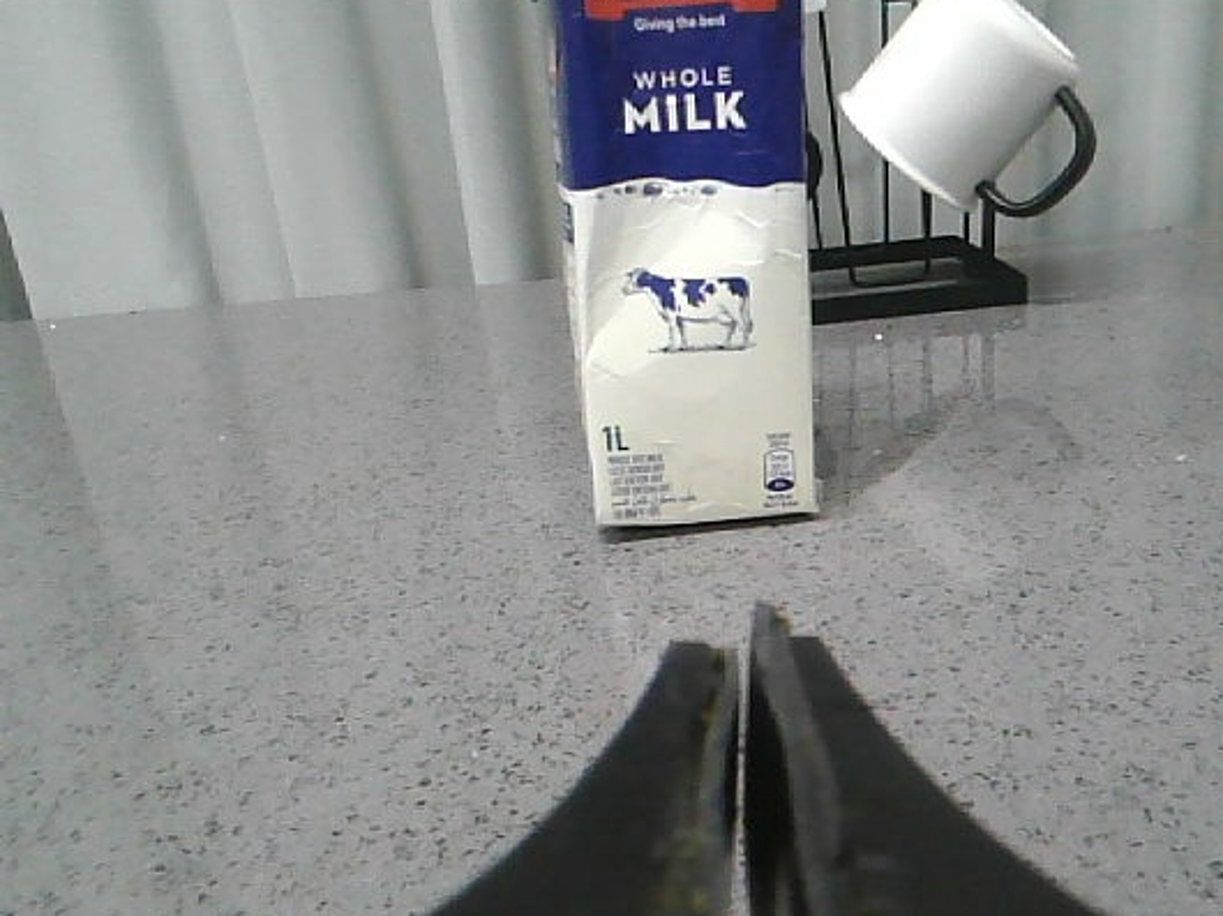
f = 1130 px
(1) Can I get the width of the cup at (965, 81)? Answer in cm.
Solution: 11.4 centimetres
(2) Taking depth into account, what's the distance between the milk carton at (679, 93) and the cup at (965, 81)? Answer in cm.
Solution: 25.8 centimetres
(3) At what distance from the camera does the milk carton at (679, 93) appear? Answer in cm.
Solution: 32.4 centimetres
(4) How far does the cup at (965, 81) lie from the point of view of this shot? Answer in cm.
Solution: 53.8 centimetres
